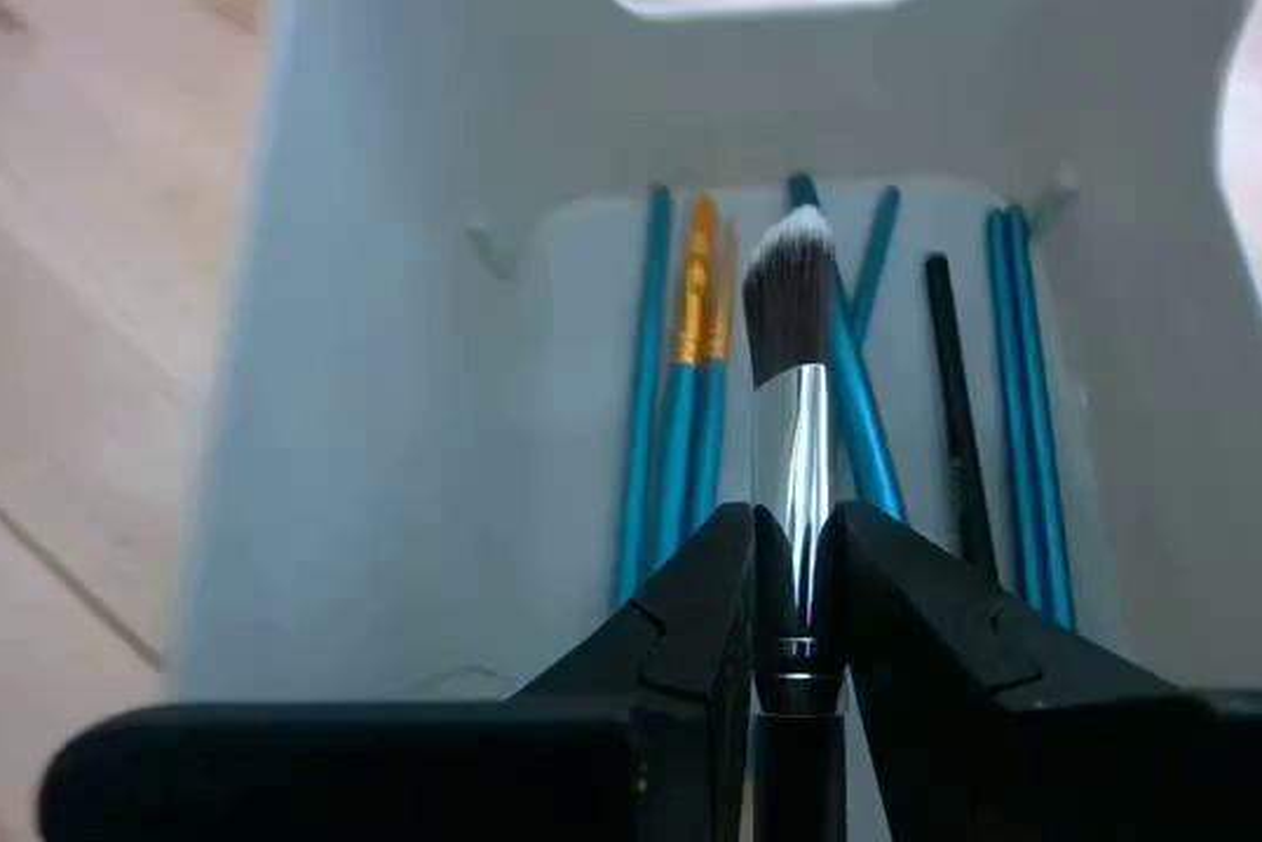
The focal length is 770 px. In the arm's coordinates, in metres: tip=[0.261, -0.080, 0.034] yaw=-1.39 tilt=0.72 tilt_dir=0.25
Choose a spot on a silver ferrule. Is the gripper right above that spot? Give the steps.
Silver ferrule: pixel (791, 409)
Going straight down, the gripper lands at: (807, 552)
Error right in the picture ≈ -0.002 m
Error up in the picture ≈ 0.018 m
Picture right, in the arm's axes = (cos(yaw), sin(yaw)) = (cos(-1.39), sin(-1.39)) = (0.180, -0.984)
Picture up, in the arm's axes = (-sin(yaw), cos(yaw)) = (0.984, 0.180)
Move = error right × picture right + error up × picture up = -0.002 × (0.180, -0.984) + 0.018 × (0.984, 0.180) = (0.017, 0.005) m
New position = tip + move = (0.261, -0.080) + (0.017, 0.005) = (0.278, -0.075) m
Length of the move = √(0.017² + 0.005²) = 0.018 m
Lined up (within 0.02 m)? 0.018 < 0.02, so yes
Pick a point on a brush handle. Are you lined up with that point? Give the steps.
Brush handle: pixel (660, 205)
Going straight down, the gripper lands at: (807, 552)
Error right in the picture ≈ -0.031 m
Error up in the picture ≈ 0.092 m
Picture right, in the arm's axes = (cos(yaw), sin(yaw)) = (cos(-1.39), sin(-1.39)) = (0.180, -0.984)
Picture up, in the arm's axes = (-sin(yaw), cos(yaw)) = (0.984, 0.180)
Move = error right × picture right + error up × picture up = -0.031 × (0.180, -0.984) + 0.092 × (0.984, 0.180) = (0.085, 0.047) m
New position = tip + move = (0.261, -0.080) + (0.085, 0.047) = (0.346, -0.033) m
Length of the move = √(0.085² + 0.047²) = 0.097 m
Lined up (within 0.02 m)? 0.097 ≥ 0.02, so no
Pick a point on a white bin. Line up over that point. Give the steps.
White bin: pixel (484, 118)
Going straight down, the gripper lands at: (807, 552)
Error right in the picture ≈ -0.062 m
Error up in the picture ≈ 0.091 m
Picture right, in the arm's axes = (cos(yaw), sin(yaw)) = (cos(-1.39), sin(-1.39)) = (0.180, -0.984)
Picture up, in the arm's axes = (-sin(yaw), cos(yaw)) = (0.984, 0.180)
Move = error right × picture right + error up × picture up = -0.062 × (0.180, -0.984) + 0.091 × (0.984, 0.180) = (0.078, 0.077) m
New position = tip + move = (0.261, -0.080) + (0.078, 0.077) = (0.339, -0.003) m
Length of the move = √(0.078² + 0.077²) = 0.110 m
Already lined up (within 0.02 m)? 0.110 ≥ 0.02, so no
